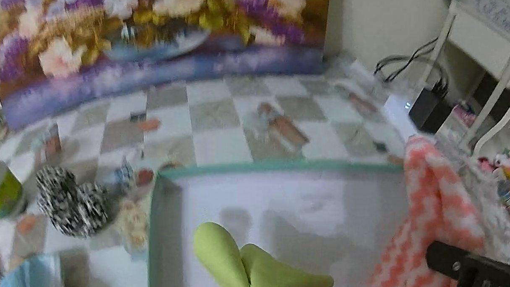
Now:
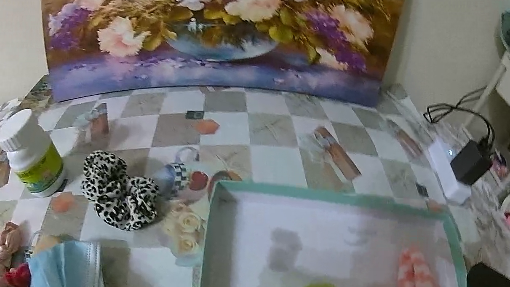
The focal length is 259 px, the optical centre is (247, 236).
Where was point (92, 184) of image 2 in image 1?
[45, 200]
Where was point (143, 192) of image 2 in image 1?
[92, 197]
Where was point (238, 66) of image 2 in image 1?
[176, 61]
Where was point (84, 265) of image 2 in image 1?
[47, 276]
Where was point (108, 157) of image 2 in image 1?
[56, 170]
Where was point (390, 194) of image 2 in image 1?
[344, 154]
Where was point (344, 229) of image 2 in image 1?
[296, 196]
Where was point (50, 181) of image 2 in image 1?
[12, 206]
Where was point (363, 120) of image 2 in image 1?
[309, 89]
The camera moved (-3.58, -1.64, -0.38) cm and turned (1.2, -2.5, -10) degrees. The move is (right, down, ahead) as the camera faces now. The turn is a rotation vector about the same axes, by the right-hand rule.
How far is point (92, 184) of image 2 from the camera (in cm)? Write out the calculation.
Match in image 1: (45, 200)
Lens distortion: too large to triangulate
Estimated depth: about 21.1 cm
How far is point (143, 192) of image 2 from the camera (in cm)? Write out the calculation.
Match in image 1: (92, 197)
Lens distortion: too large to triangulate
Estimated depth: about 23.2 cm
